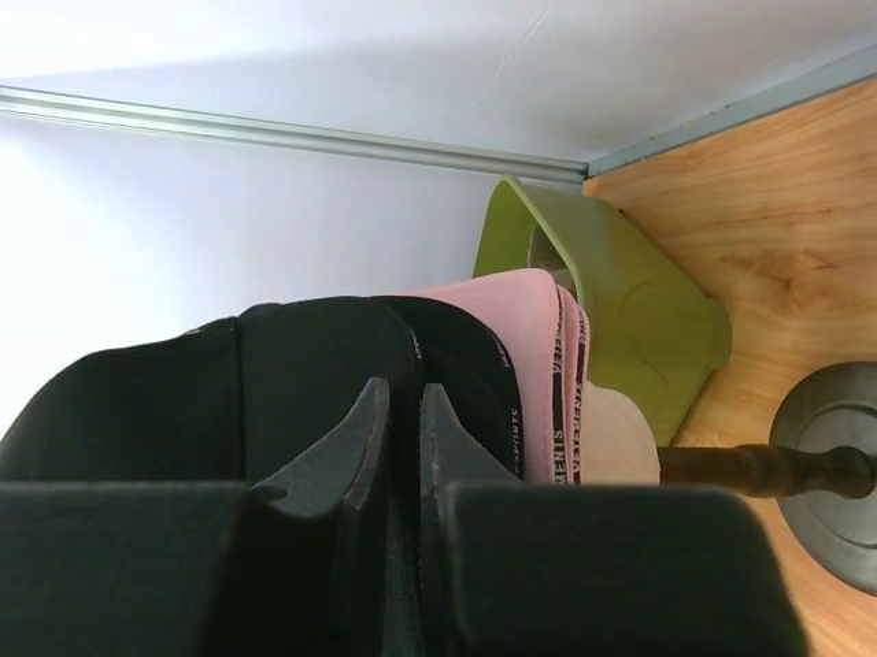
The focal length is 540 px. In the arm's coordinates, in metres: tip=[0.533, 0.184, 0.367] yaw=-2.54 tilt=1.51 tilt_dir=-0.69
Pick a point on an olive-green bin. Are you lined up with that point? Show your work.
Olive-green bin: at (659, 336)
Where the gripper would land, going straight down: (513, 401)
Gap right in the picture ≈ -0.254 m (measured in the arm's xy plane; from this camera angle, the point appears right of the landing spot)
Gap up in the picture ≈ 0.146 m
Picture right, in the arm's axes = (cos(yaw), sin(yaw)) = (cos(-2.54), sin(-2.54)) = (-0.824, -0.566)
Picture up, in the arm's axes = (-sin(yaw), cos(yaw)) = (0.566, -0.824)
Move = gap right × picture right + gap up × picture up = -0.254 × (-0.824, -0.566) + 0.146 × (0.566, -0.824) = (0.292, 0.023) m
New position = tip + move = (0.533, 0.184) + (0.292, 0.023) = (0.825, 0.207) m
Distance to move = √(0.292² + 0.023²) = 0.293 m
Lined up (within 0.02 m)? 0.293 ≥ 0.02, so no
